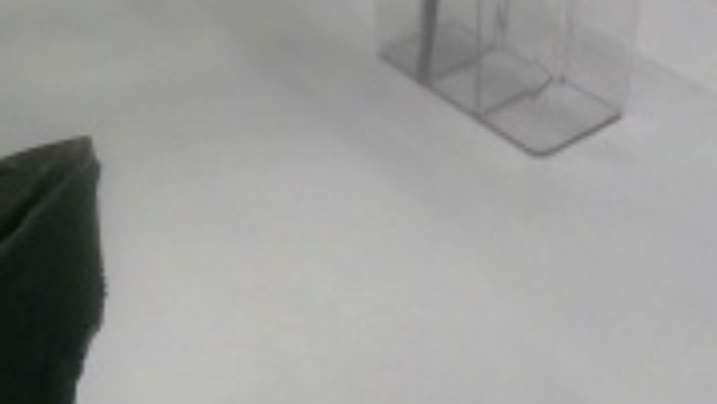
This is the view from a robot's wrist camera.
Input: From where the camera sits, does point (86, 370) lie nearer than point (502, 154)?
Output: Yes
Input: Could you estimate how far point (618, 342) is from the camera (cm)? Reply in plain English.
Output: 31.3 centimeters, roughly.
Input: Between point (614, 10) and point (442, 82), what's closest to the camera? Reply in plain English.
Output: Point (614, 10) is the nearer one.
Input: Farther one, point (518, 358) or point (670, 106)? Reply in plain English.
Output: Point (670, 106).
Input: So how far is point (670, 106) from point (442, 82) (cm)? Reply in plain English.
Output: They're about 11.1 centimeters apart.
